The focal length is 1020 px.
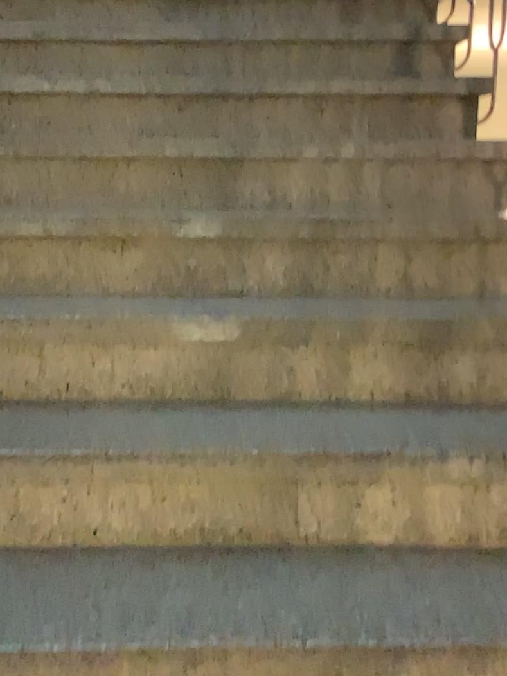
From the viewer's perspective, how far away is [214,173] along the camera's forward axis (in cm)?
240

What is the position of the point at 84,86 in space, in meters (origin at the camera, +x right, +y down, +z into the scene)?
(-0.45, -0.67, 2.68)

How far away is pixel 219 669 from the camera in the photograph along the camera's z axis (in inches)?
54.2

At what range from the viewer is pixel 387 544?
5.44 ft

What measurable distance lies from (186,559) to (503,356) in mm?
732

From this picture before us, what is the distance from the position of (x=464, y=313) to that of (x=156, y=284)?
0.62 meters

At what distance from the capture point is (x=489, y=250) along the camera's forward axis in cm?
219

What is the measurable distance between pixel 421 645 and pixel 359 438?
43 centimetres

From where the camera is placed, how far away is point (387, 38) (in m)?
2.97

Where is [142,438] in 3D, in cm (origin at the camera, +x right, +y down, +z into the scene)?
(-19, 17, 172)

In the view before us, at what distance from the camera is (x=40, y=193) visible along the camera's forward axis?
2.32 meters

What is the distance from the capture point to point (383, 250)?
218cm

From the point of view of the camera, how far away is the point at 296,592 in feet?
4.84

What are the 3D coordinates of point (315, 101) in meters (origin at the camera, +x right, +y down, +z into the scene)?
(0.16, -0.60, 2.58)

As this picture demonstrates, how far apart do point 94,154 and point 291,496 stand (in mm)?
1109

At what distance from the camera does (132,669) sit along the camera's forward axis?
1.36 m
